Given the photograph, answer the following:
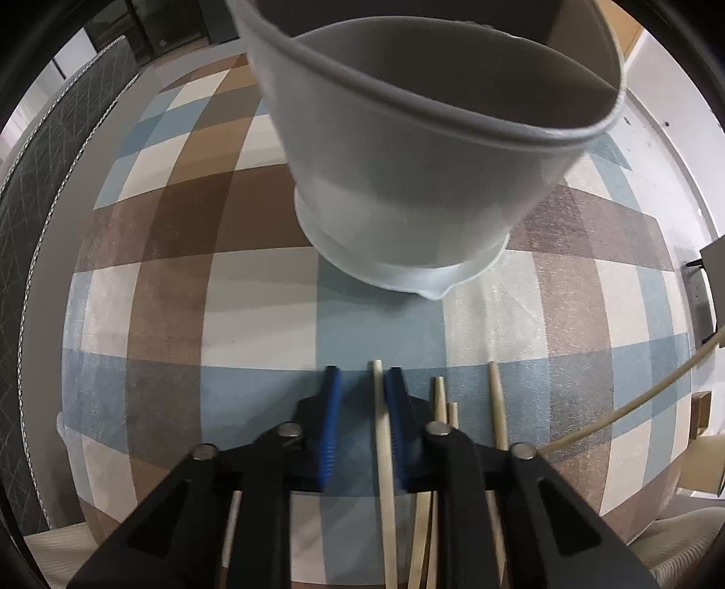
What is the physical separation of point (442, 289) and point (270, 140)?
0.15 m

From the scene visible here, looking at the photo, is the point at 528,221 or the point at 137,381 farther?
the point at 528,221

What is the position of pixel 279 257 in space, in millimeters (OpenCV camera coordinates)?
(-42, -26, 136)

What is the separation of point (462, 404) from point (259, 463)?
93 millimetres

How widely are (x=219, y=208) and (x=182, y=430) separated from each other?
127mm

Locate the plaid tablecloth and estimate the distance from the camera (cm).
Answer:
(181,295), 13.1 cm

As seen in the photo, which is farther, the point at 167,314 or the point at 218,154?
the point at 218,154

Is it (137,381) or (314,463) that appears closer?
(314,463)

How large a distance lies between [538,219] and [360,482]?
180 mm

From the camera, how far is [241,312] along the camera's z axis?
12.9 centimetres

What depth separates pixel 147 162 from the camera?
0.16 metres

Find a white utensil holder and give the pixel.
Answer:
(408, 181)

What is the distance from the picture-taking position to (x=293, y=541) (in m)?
0.10

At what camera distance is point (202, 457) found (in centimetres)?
6.2

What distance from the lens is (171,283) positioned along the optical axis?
13.2cm

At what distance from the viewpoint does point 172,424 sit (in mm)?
113

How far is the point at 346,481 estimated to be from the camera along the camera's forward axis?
11.0cm

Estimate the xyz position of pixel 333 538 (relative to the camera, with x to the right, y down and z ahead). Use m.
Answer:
(-0.014, 0.111, 0.101)

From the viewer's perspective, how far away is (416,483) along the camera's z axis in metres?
0.07
